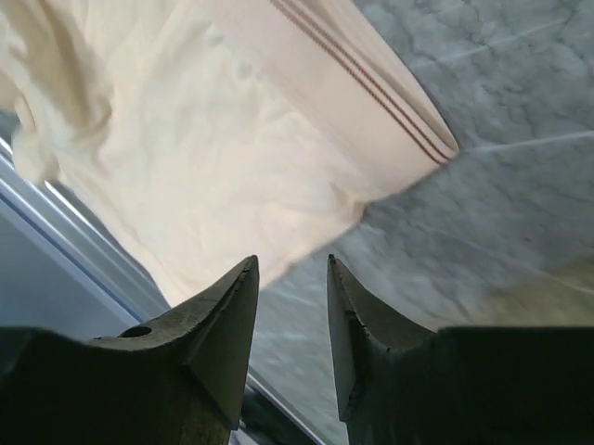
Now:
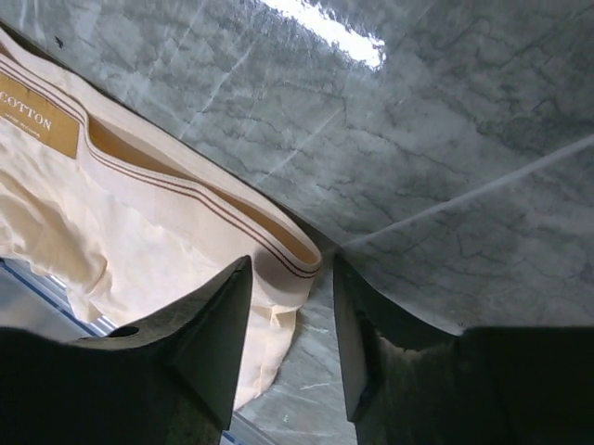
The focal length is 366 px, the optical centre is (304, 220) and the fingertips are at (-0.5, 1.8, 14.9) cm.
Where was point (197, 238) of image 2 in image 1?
[310, 103]
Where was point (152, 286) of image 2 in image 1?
[173, 154]
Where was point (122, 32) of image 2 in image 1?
out of view
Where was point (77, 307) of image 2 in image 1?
[29, 161]
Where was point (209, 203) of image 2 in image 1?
[353, 68]
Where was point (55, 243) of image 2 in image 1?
[57, 66]
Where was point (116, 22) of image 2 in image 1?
out of view
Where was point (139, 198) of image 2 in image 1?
[260, 36]
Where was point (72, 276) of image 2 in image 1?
[68, 116]
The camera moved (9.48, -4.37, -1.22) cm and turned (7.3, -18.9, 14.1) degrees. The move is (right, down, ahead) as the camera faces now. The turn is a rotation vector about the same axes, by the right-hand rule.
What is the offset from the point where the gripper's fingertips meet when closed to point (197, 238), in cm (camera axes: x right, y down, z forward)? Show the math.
In image 1: (310, 103)
Lens distortion: small
Corrected for the turn = (310, 103) rotated by (-7.3, 18.9, -14.1) degrees = (408, 135)
Shift in x = 408 - 197 = 211 px
Pixels from centre = 408 - 304 = 104 px
Depth = (focal length * move right - pixels from centre * move ahead) / shift = (366 * 9.48 - 104 * (-1.22)) / 211 = (3469.68 - (-126.88)) / 211 = 3596.56 / 211 = 17.0 cm
Right of the camera = (x - centre x) * depth / focal length = (197 - 304) * 17.0 / 366 = -5.0 cm
Down from the camera = (y - centre y) * depth / focal length = (238 - 220) * 17.0 / 366 = 0.8 cm
Offset = (right, down, depth) - fingertips = (-5.0, 0.8, 17.0) - (-0.5, 1.8, 14.9) = (-4.5, -1.0, 2.1) cm
Is that point where the fingertips would close? no
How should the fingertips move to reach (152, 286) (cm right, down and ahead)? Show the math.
In image 1: (173, 154)
Lens distortion: small
Corrected for the turn = (173, 154) rotated by (-7.3, 18.9, -14.1) degrees = (293, 221)
Shift in x = 293 - 152 = 141 px
Pixels from centre = 293 - 304 = -11 px
Depth = (focal length * move right - pixels from centre * move ahead) / shift = (366 * 9.48 - (-11) * (-1.22)) / 141 = (3469.68 - 13.42) / 141 = 3456.26 / 141 = 24.5 cm
Right of the camera = (x - centre x) * depth / focal length = (152 - 304) * 24.5 / 366 = -10.2 cm
Down from the camera = (y - centre y) * depth / focal length = (286 - 220) * 24.5 / 366 = 4.4 cm
Offset = (right, down, depth) - fingertips = (-10.2, 4.4, 24.5) - (-0.5, 1.8, 14.9) = (-9.7, 2.6, 9.6) cm
Is that point where the fingertips would close? no
